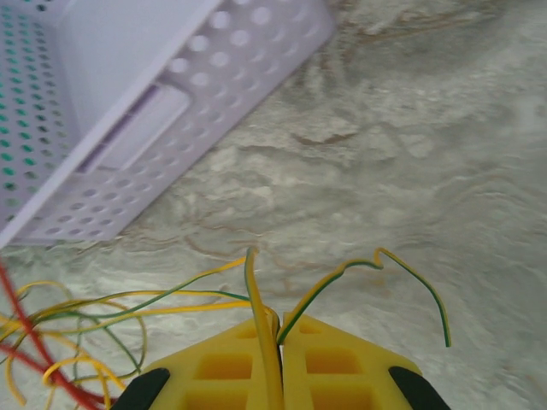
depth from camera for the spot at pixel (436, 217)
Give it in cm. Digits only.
15.6

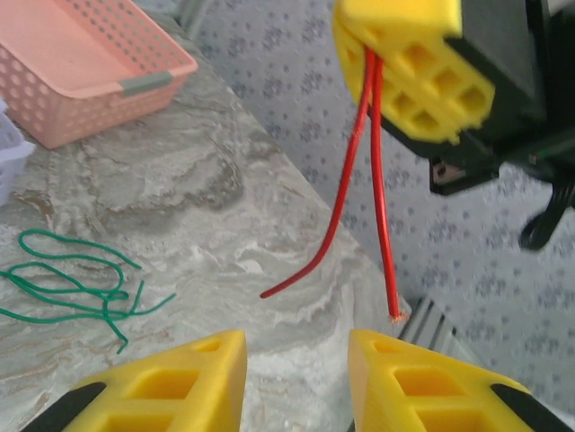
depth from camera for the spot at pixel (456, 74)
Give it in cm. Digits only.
11.6

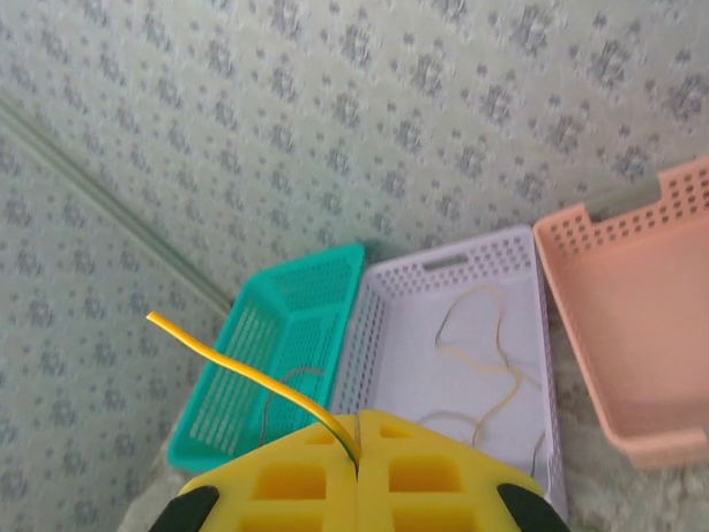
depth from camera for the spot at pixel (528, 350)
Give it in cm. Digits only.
54.5

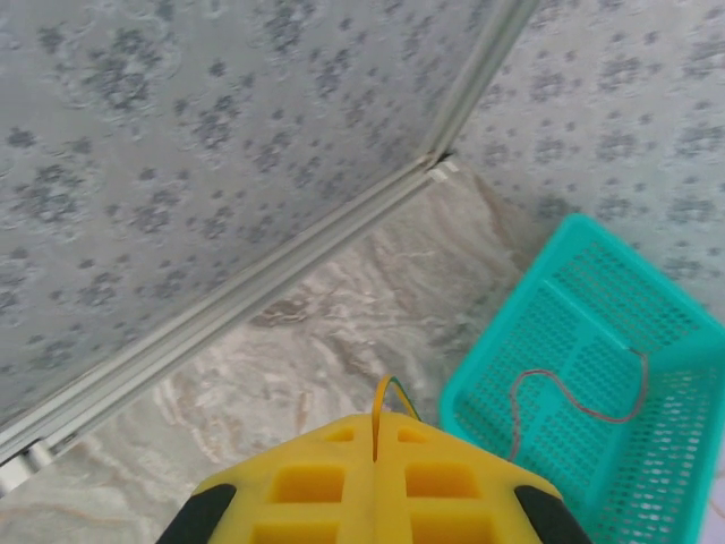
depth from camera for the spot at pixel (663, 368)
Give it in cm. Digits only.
57.8

